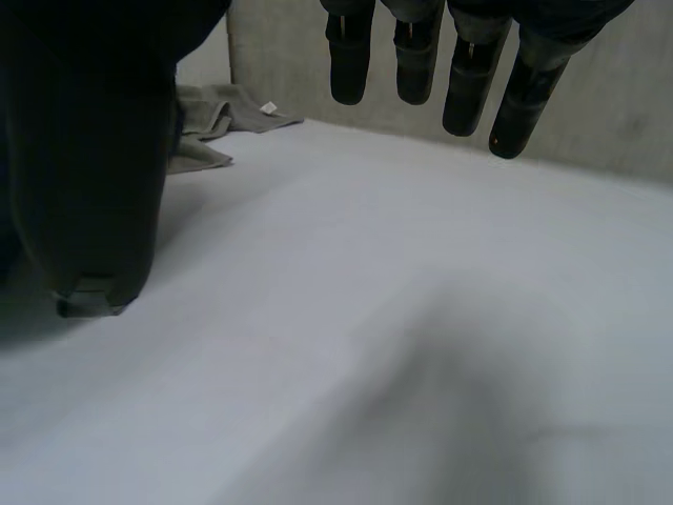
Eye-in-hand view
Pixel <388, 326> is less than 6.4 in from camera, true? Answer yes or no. No.
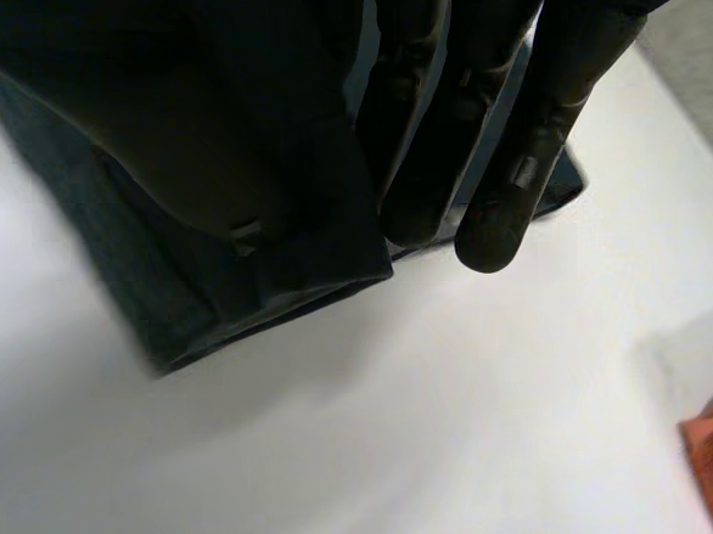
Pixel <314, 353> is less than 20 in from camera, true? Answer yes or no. Yes.
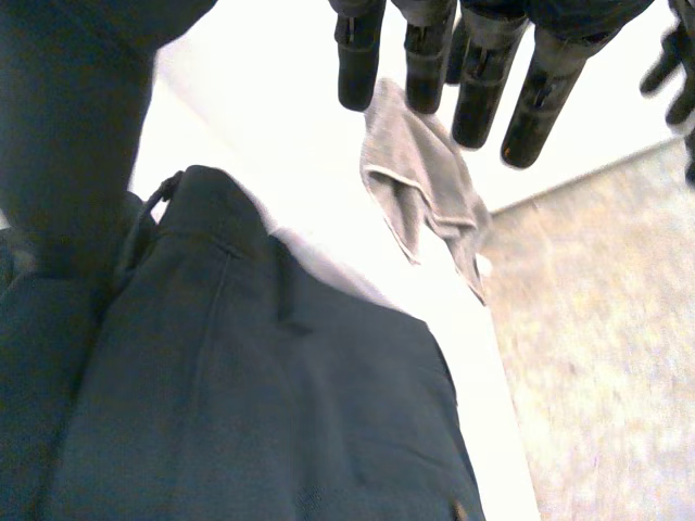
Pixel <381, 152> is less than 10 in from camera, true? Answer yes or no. No.
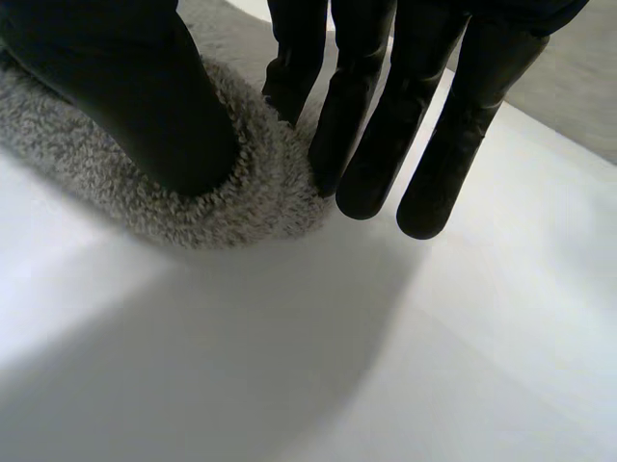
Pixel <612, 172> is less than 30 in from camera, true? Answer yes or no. Yes.
